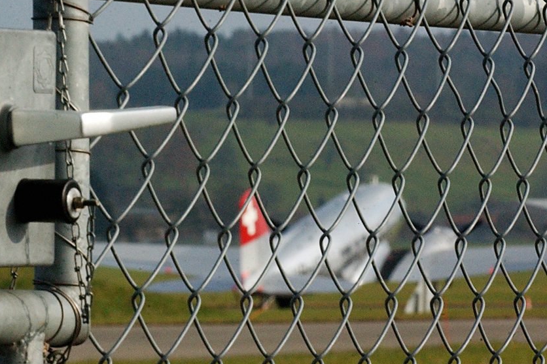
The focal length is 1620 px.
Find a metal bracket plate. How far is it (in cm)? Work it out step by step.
Position in the image: (14, 165)
Endpoints: (16, 266), (23, 31)
Size in pixels = √((23 − 16)² + (266 − 31)²) = 235 px
Real size ≈ 16.6 cm
Depth = focal length × real size ÷ size in pixels = 1620 × 16.6 ÷ 235 = 114.4 cm
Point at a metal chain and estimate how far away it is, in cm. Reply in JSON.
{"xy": [69, 168], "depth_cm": 120.7}
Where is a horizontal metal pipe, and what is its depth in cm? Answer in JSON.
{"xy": [37, 317], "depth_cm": 117.5}
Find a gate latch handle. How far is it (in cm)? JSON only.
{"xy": [74, 124], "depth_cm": 109.5}
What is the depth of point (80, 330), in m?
1.221
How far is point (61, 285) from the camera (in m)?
1.225
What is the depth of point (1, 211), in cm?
112.0
